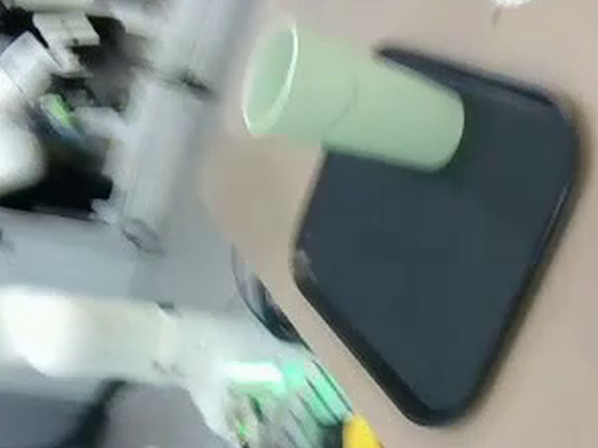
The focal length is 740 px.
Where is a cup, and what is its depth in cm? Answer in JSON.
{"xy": [317, 92], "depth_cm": 49.1}
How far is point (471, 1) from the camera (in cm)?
58.0
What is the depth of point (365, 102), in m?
0.51
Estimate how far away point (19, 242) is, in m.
3.99
